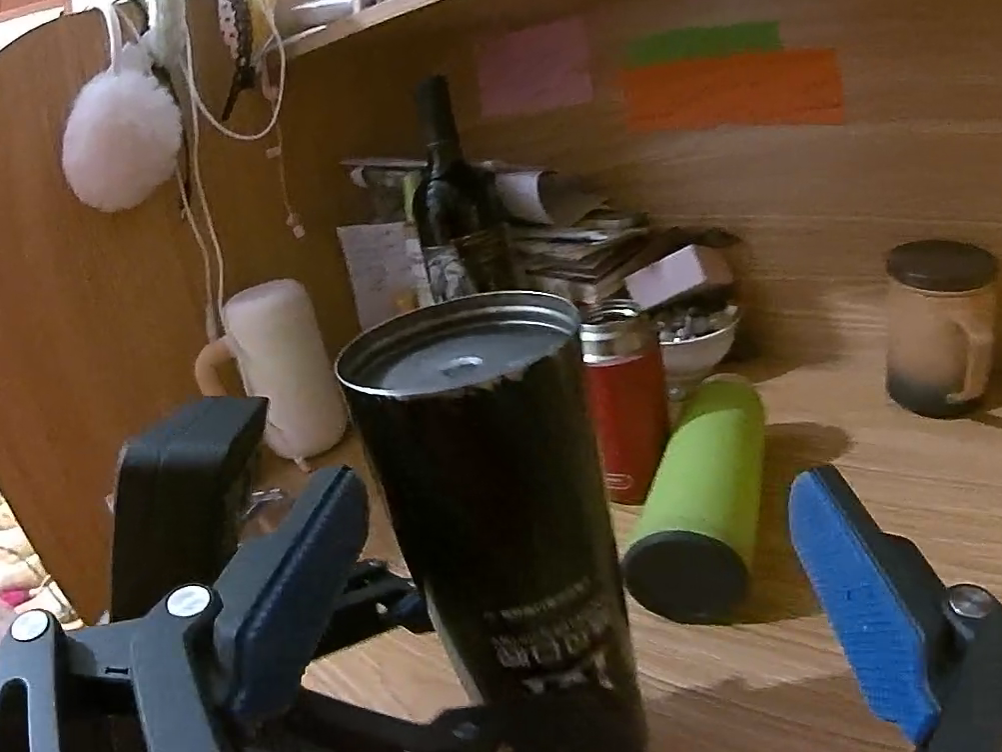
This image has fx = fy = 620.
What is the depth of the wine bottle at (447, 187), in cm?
52.8
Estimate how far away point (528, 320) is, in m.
0.166
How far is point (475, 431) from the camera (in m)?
0.130
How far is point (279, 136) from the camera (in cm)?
53.7
